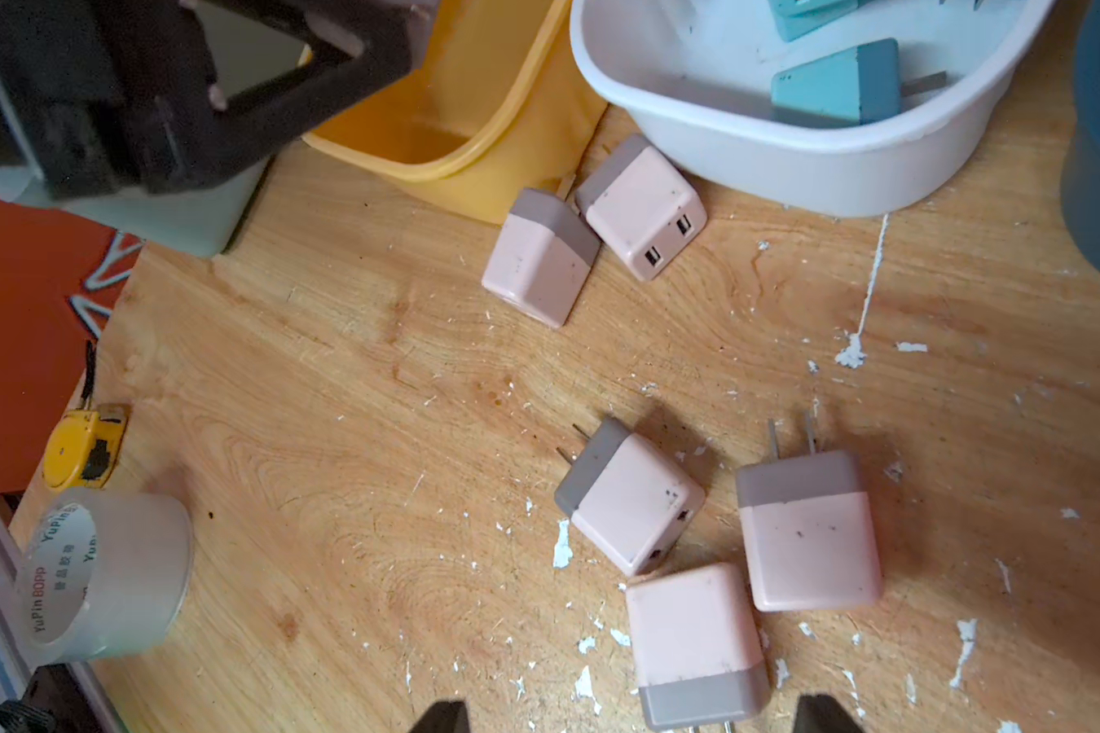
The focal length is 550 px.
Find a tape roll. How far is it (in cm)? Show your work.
Location: (111, 575)
Opposite edges: (16, 572), (187, 588)
Apparent span = sqrt((187 - 16)**2 + (588 - 572)**2) = 172 px
Actual span ~ 10.5 cm
Distance from the camera = focal length * actual span / apparent span = 550 * 10.5 / 172 = 33.6 cm
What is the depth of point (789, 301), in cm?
22.5
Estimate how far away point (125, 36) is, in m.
0.122
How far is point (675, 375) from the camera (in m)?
0.238
